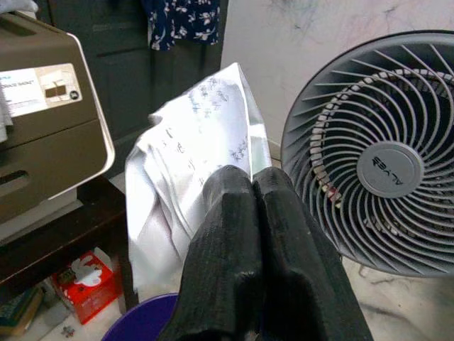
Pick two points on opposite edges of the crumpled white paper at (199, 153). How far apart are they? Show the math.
Actual size ≈ 8.3 cm
Edges: (128, 244), (250, 91)
Size in pixels = √((250 - 128)² + (244 - 91)²) = 196 px
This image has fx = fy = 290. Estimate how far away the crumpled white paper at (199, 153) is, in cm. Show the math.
Distance from the camera = focal length × actual size / size in pixels = 290 × 8.3 / 196 = 12.3 cm
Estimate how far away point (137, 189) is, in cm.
11.5
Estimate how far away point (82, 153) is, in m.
0.421
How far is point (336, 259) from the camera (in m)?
0.064
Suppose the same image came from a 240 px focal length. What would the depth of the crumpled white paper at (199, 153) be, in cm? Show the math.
Distance from the camera = focal length × actual size / size in pixels = 240 × 8.3 / 196 = 10.2 cm
